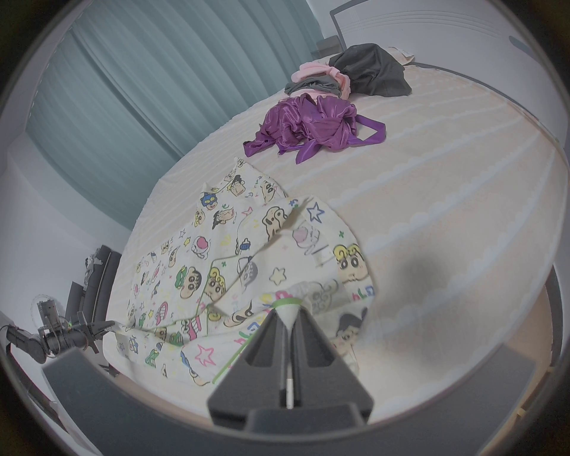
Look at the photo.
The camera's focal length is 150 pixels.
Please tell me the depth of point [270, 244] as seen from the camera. Estimated at 21.0 cm.
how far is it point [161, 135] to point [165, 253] Somewhere around 145.8 cm.
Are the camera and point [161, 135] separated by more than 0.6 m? Yes
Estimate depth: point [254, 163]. It's 36.1 cm away.
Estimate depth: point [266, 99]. That's 84.7 cm.
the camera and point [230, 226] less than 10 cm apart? No
